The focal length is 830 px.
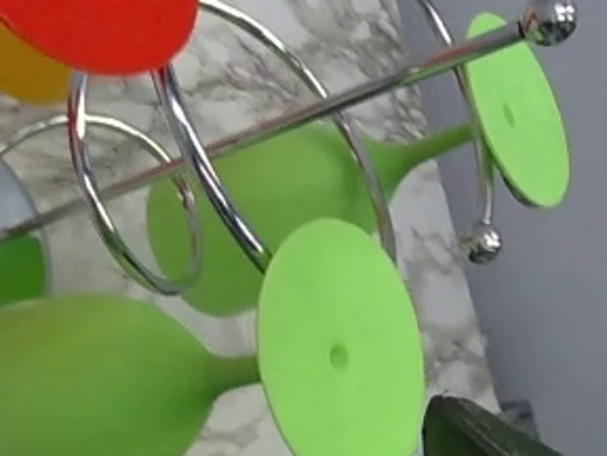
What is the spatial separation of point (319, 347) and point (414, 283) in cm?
56.4

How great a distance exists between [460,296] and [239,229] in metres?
0.667

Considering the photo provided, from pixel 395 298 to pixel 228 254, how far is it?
0.129 meters

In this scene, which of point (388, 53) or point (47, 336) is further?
point (388, 53)

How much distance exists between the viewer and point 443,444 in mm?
137

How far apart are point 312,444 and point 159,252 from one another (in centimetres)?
18.9

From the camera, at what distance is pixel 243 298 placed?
383 millimetres

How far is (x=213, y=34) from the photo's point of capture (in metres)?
0.626

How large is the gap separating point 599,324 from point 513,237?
12.2 cm

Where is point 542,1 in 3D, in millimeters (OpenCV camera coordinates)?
(59, -56, 220)

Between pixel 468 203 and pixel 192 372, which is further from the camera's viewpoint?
pixel 468 203

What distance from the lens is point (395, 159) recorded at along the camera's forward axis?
340mm

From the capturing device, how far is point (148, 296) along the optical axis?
0.498 meters

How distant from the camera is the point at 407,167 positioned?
341 mm

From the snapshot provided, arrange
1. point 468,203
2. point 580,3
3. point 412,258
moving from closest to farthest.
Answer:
1. point 412,258
2. point 580,3
3. point 468,203

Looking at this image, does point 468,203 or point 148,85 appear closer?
point 148,85

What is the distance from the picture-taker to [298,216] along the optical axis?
34.2 centimetres

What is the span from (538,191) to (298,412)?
147 millimetres

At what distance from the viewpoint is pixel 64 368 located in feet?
0.851

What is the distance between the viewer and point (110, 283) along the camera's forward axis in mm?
479

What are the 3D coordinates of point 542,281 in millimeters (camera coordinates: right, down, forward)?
(244, 57, 874)

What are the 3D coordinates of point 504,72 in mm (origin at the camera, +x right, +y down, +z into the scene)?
(74, -57, 323)

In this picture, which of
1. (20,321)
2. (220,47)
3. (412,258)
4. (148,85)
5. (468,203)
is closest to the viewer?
(20,321)
